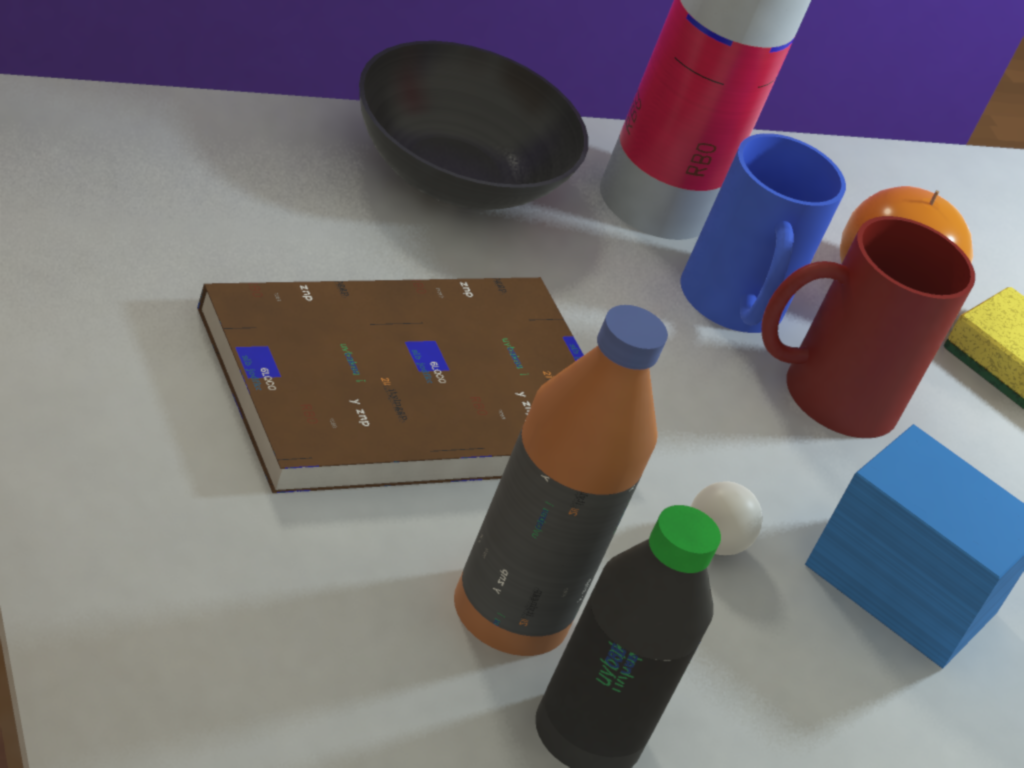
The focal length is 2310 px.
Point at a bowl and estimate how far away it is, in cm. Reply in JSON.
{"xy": [470, 124], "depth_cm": 147.7}
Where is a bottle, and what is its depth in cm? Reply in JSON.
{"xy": [631, 645], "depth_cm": 105.3}
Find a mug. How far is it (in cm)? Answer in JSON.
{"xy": [761, 228], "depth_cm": 136.5}
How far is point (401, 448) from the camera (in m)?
1.213
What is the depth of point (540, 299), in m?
1.345
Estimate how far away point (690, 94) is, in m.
1.396
